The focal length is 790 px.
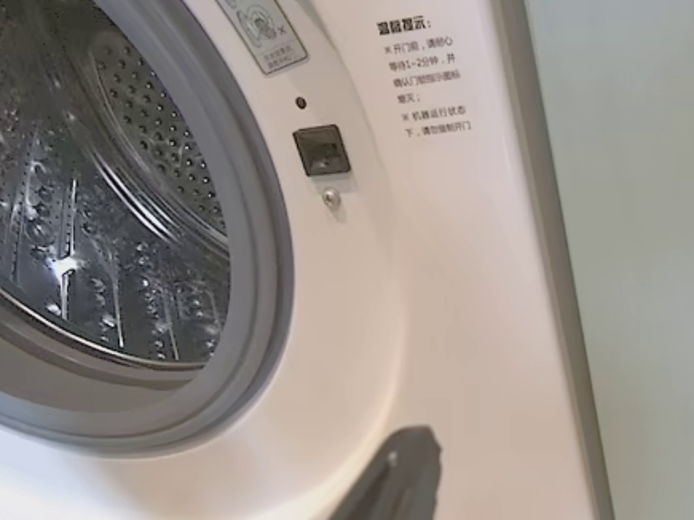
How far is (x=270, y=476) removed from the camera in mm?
516

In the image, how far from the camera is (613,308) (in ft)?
1.136

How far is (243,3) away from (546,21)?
0.451 feet

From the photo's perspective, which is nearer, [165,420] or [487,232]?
[487,232]

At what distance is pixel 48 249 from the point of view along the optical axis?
59.7cm

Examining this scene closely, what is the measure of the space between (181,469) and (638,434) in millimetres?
308

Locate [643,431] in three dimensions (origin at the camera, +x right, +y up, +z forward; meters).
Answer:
(0.146, -0.087, 0.370)

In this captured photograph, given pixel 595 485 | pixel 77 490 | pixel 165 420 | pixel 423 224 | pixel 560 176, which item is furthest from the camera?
pixel 77 490

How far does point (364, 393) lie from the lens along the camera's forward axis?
1.477 ft

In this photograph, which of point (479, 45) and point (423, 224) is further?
point (423, 224)

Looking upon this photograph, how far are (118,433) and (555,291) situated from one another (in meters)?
0.322

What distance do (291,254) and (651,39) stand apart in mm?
218

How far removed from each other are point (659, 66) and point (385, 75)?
11.3 cm

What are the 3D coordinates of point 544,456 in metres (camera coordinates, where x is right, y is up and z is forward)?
(0.102, -0.106, 0.402)

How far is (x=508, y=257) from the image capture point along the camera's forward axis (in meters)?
0.357

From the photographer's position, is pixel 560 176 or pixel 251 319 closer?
pixel 560 176

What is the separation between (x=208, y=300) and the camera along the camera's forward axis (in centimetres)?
53.7

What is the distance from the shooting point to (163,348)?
0.570 metres

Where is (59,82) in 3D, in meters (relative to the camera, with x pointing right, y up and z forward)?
(-0.156, 0.099, 0.525)

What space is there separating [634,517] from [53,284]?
16.65 inches

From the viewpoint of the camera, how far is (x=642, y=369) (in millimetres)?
354

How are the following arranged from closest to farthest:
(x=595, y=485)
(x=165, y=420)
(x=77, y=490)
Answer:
(x=595, y=485)
(x=165, y=420)
(x=77, y=490)

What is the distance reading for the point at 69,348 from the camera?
0.635 m
